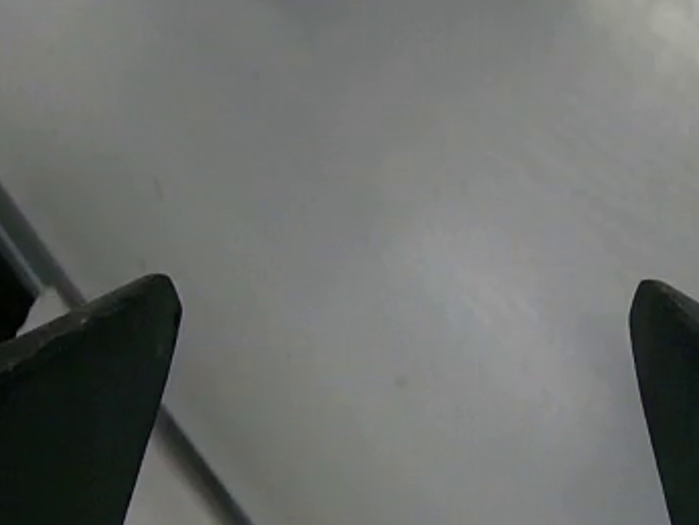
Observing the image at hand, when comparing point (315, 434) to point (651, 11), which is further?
point (315, 434)

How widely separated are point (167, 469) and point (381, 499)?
12.4 cm

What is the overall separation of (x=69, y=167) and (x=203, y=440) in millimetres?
168

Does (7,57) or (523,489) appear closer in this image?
(523,489)

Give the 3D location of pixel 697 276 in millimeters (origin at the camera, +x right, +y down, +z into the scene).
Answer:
(112, 5, 246)

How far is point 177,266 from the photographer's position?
1.304 ft

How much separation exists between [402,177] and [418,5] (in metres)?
0.07

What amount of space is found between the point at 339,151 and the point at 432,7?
7.1 cm

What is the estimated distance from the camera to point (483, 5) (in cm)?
28.6

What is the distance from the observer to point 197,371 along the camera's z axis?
39.4 cm

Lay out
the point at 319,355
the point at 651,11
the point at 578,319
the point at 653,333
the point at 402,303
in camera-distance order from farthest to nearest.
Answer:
1. the point at 319,355
2. the point at 402,303
3. the point at 578,319
4. the point at 651,11
5. the point at 653,333

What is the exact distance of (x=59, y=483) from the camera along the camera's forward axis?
0.11 m

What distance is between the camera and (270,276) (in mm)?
360

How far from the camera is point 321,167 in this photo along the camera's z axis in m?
0.34

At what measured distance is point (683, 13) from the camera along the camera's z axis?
24.2cm

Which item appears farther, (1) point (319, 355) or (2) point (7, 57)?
(2) point (7, 57)

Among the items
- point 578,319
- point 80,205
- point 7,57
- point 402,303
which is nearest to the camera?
point 578,319

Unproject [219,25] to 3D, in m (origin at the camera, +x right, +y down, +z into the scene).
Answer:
(-0.060, -0.110, 0.369)

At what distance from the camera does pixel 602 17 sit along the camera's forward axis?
0.847 feet

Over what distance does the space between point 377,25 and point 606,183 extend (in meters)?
0.12

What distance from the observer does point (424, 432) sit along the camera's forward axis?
316mm

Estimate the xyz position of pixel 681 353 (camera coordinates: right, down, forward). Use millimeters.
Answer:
(50, 14, 116)

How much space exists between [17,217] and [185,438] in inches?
6.96
